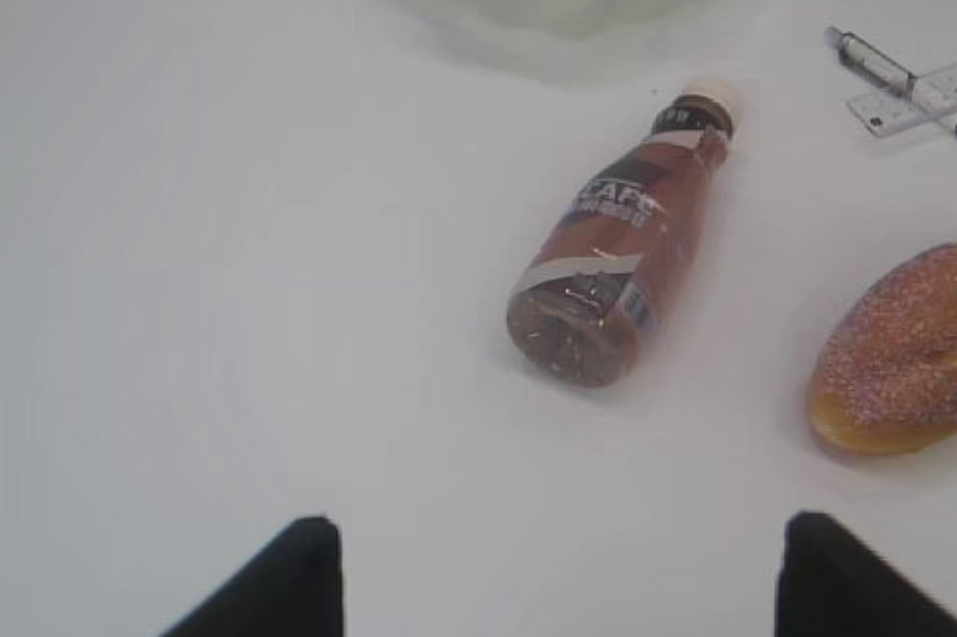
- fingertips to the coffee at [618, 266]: 0.264 meters.
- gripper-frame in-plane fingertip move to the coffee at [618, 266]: Right by 0.026 meters, down by 0.039 meters.
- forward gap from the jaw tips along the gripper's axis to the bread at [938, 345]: 0.224 meters.
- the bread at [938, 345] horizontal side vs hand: Right.
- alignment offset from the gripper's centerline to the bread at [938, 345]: Right by 0.139 meters, down by 0.057 meters.
